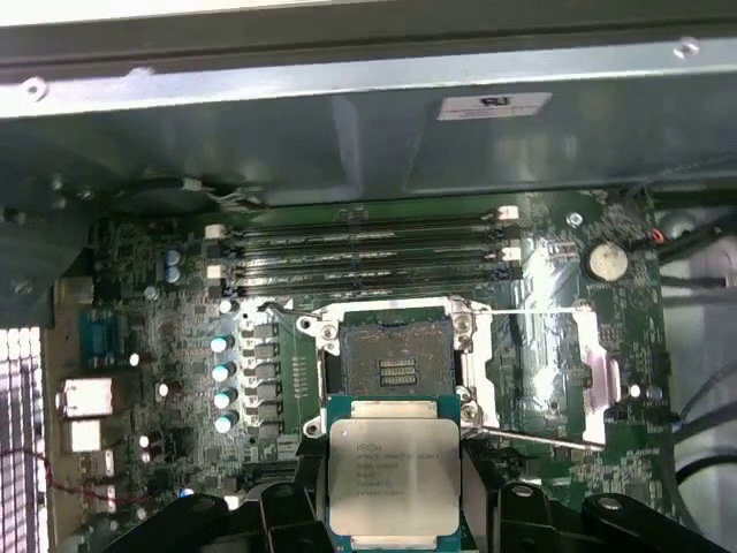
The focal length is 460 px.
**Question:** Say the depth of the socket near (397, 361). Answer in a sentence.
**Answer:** The range from the camera to the socket near (397, 361) is 23.9 centimetres.

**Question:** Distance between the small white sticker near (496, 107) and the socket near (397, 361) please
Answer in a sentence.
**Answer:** distance from the small white sticker near (496, 107) to the socket near (397, 361) is roughly 14.1 centimetres

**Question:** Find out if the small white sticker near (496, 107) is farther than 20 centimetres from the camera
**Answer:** No.

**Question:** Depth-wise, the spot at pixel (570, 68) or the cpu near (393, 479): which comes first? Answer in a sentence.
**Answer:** Out of the spot at pixel (570, 68) and the cpu near (393, 479), closest to the camera is the spot at pixel (570, 68).

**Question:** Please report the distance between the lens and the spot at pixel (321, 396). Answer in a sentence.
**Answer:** The spot at pixel (321, 396) appears at a camera distance of 23.9 centimetres.

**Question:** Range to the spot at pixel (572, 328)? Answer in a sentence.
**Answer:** The spot at pixel (572, 328) sits 24.3 centimetres from the camera.

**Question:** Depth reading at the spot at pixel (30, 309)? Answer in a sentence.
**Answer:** The spot at pixel (30, 309) appears at a camera distance of 20.3 centimetres.

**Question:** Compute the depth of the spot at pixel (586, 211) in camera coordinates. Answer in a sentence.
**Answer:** From where the picture was taken, the spot at pixel (586, 211) is about 24.5 centimetres away.

